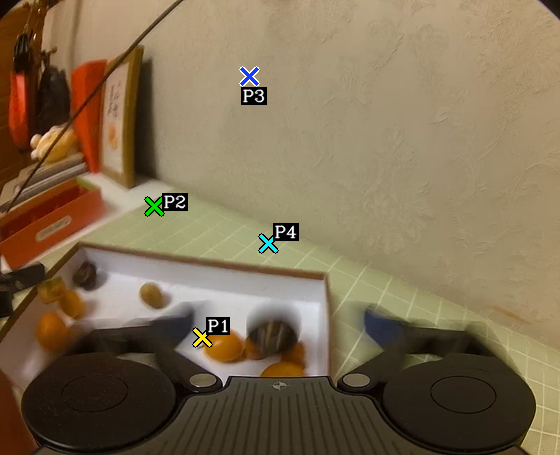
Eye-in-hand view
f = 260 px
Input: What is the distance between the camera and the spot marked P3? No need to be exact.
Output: The camera is 0.34 meters from the spot marked P3.
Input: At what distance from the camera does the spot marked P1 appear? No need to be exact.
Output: Roughly 0.22 meters.
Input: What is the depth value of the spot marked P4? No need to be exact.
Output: The depth is 0.37 meters.
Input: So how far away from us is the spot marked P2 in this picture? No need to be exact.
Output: Roughly 0.46 meters from the viewpoint.
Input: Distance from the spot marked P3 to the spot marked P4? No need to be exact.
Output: I'd say 0.25 meters.
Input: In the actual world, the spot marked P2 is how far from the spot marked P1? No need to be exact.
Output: That's roughly 0.33 meters.
